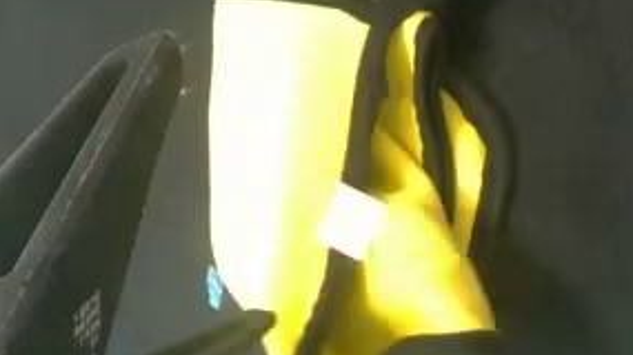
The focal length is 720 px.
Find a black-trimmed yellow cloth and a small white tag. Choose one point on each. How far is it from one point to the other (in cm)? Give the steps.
Black-trimmed yellow cloth: at (356, 136), depth ≈ 29.0 cm
Small white tag: at (356, 214), depth ≈ 28.5 cm
Gap in the image plane ≈ 3.0 cm
Depth gap = 29.0 − 28.5 = 0.5 cm
Straight-line distance = √(gap in the image plane² + depth gap²) = √(3.0² + 0.5²) = 3.0 cm
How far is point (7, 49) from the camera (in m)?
0.616
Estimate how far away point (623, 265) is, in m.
0.258
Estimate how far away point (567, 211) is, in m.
0.271
